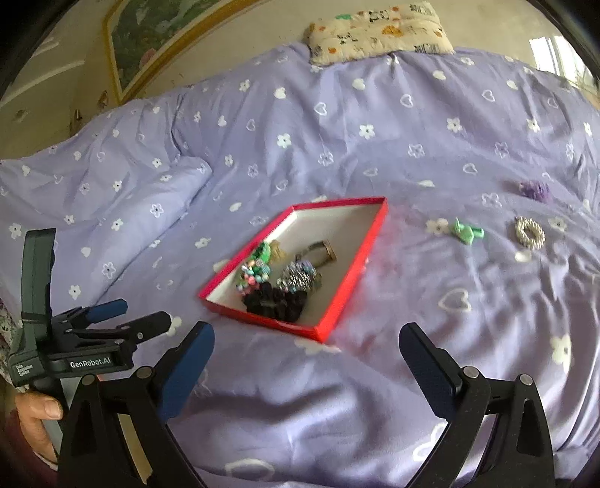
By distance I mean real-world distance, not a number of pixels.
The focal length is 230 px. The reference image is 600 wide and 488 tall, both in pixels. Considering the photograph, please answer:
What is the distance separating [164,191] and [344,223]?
609mm

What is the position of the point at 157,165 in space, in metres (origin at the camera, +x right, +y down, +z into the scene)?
(-0.635, -0.396, 0.791)

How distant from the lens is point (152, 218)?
0.601 m

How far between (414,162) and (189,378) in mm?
585

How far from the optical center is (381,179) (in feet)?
1.554

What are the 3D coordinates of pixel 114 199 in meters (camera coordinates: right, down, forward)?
(-0.688, -0.210, 0.606)

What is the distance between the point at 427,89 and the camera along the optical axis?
0.434 metres

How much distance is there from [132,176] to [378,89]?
2.958 ft

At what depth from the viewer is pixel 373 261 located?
299 mm

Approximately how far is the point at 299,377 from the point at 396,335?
0.097m

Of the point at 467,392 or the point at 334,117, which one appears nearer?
the point at 467,392

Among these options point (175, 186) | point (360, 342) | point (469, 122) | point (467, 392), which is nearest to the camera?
point (467, 392)

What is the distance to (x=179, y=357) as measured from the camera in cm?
7.3

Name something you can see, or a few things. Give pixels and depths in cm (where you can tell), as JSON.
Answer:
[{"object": "green clip", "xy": [467, 230], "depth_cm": 25.8}, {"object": "shallow red box", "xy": [359, 259], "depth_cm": 27.6}, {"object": "patterned pillow", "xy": [378, 30]}]

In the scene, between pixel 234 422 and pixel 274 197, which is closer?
pixel 234 422

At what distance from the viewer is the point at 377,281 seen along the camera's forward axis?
0.265 meters

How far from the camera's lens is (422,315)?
0.665ft

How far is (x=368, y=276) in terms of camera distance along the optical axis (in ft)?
0.908
